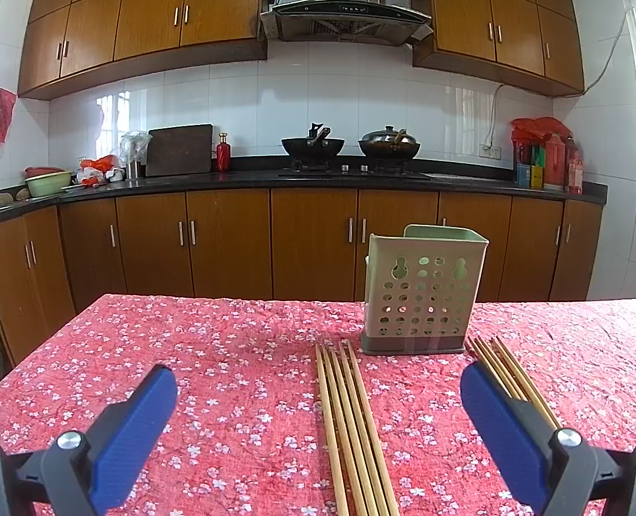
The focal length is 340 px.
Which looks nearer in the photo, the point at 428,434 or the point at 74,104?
the point at 428,434

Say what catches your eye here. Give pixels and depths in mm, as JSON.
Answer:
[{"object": "stove", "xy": [363, 169], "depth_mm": 1601}]

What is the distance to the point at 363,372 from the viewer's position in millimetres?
356

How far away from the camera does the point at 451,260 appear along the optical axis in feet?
1.15

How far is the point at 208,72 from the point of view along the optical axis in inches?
70.43

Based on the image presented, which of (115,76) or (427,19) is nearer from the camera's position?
(427,19)

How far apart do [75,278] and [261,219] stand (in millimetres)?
1097

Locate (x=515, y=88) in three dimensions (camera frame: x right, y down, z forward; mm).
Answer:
(1353, -1191, 1858)

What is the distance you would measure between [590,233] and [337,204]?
5.060 feet

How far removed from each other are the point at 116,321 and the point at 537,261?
74.42 inches

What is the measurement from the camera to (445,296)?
366 millimetres

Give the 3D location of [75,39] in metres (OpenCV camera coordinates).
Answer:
(-1.416, -1.303, 1.306)

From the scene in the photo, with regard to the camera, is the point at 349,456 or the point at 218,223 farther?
the point at 218,223

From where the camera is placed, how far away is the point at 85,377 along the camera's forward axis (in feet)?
1.00

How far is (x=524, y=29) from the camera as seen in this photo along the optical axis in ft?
4.64

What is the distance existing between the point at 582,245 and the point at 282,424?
2065mm

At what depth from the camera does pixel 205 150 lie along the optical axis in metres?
1.86

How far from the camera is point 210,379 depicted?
33.4 cm
